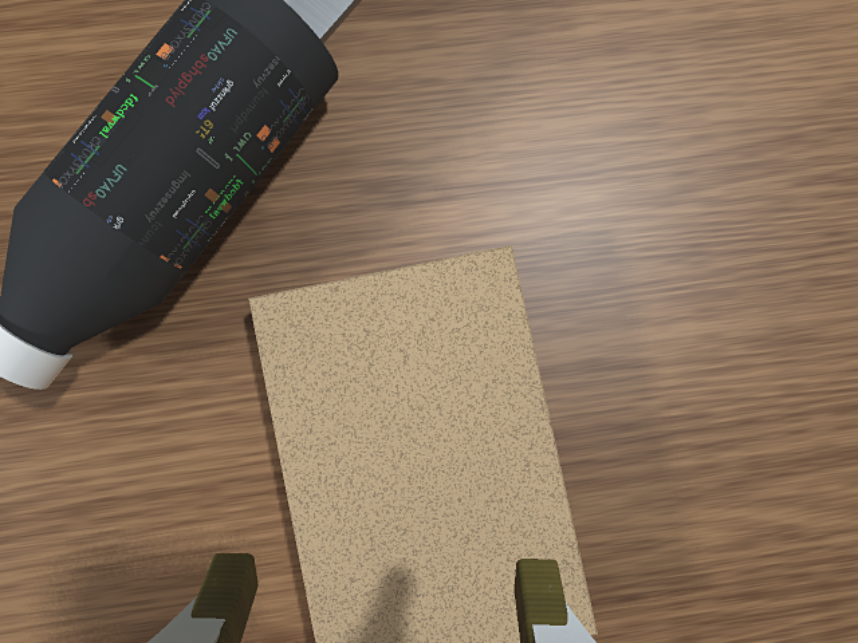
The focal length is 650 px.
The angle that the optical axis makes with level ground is 85°.
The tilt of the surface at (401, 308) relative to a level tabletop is 0°.
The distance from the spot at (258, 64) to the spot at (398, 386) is 11.7 centimetres.
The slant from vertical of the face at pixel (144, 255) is 39°.
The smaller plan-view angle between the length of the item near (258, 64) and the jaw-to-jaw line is 54°.
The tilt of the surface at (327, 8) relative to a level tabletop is 0°.
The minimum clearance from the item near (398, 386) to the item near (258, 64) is 2.3 centimetres.
